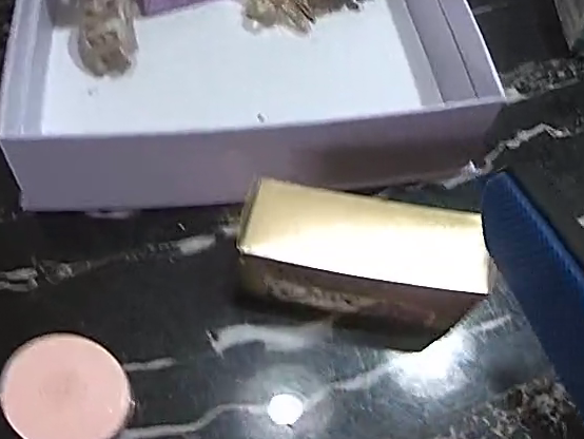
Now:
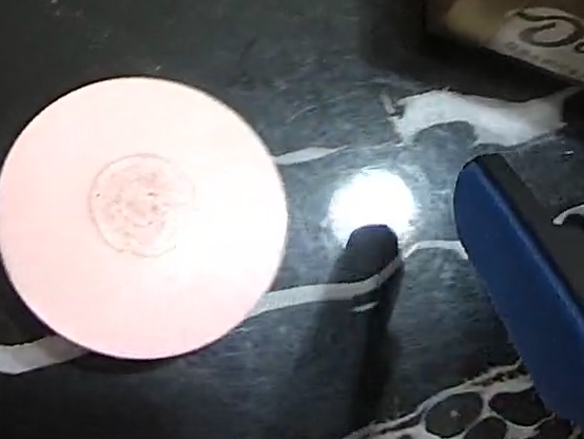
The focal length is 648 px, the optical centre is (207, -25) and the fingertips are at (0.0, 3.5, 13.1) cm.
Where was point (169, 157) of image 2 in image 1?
[73, 370]
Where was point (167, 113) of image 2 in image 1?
[74, 350]
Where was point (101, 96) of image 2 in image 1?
[45, 342]
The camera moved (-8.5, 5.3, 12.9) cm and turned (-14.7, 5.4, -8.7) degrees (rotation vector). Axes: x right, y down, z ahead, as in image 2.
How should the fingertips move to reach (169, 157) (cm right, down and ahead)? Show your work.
Same point in image 1: (73, 370)
Lens distortion: too large to triangulate
Depth ≈ 10.9 cm
Right of the camera ≈ -0.7 cm
Down from the camera ≈ 3.2 cm
Offset = (right, down, depth) - fingertips = (-0.7, 3.2, 10.9) - (0.0, 3.5, 13.1) = (-0.7, -0.3, -2.2) cm
Is that point where the fingertips would close? yes
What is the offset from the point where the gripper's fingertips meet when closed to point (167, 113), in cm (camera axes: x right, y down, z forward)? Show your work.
Same point in image 1: (74, 350)
Lens distortion: too large to triangulate
Depth ≈ 11.4 cm
Right of the camera = (x - centre x) · depth / focal length = (167 - 207) · 11.4 / 648 = -0.7 cm
Down from the camera = (y - centre y) · depth / focal length = (113 - (-25)) · 11.4 / 648 = 2.4 cm
Offset = (right, down, depth) - fingertips = (-0.7, 2.4, 11.4) - (0.0, 3.5, 13.1) = (-0.7, -1.1, -1.7) cm
Is that point where the fingertips would close? maybe
